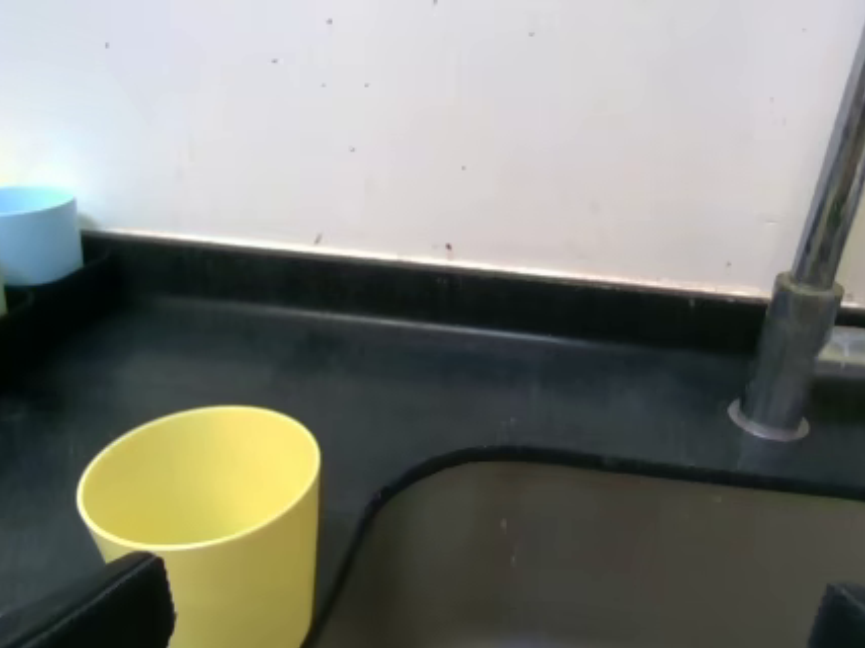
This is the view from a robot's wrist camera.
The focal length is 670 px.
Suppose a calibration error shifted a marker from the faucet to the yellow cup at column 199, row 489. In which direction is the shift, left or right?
left
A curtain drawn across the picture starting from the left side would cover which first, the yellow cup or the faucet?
the yellow cup
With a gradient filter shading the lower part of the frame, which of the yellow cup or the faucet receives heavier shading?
the yellow cup
